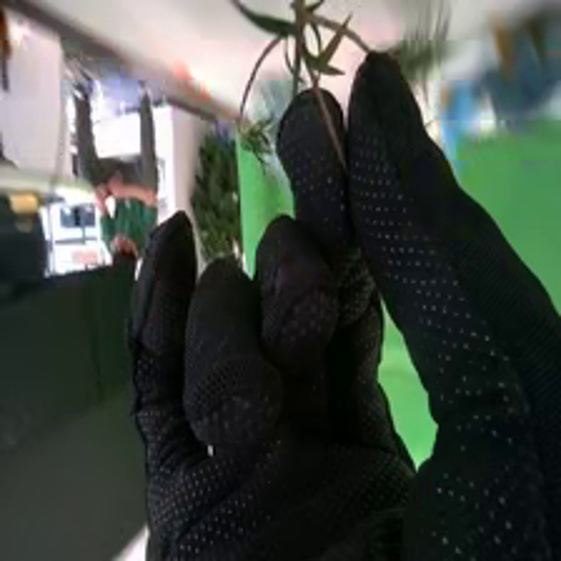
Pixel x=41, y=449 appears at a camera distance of 18.4 inches.
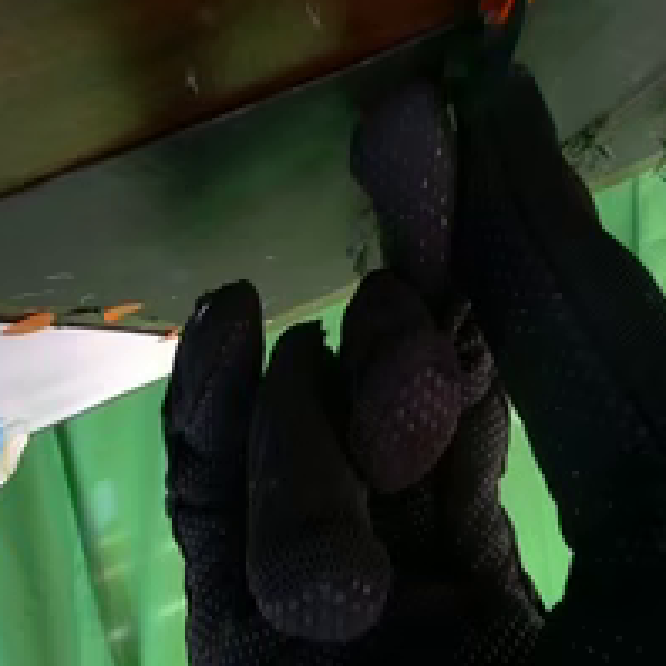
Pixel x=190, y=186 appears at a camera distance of 3.4 inches.
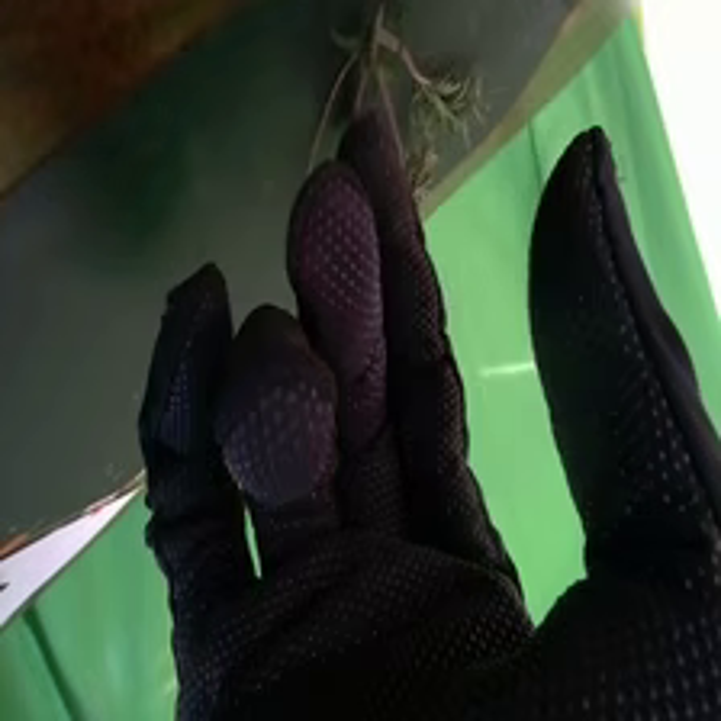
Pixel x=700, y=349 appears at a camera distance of 20.9 inches.
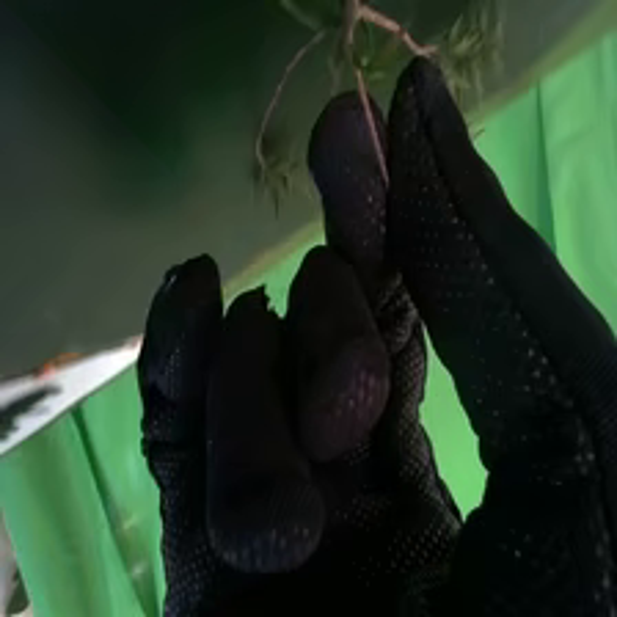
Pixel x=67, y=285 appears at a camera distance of 5.3 inches.
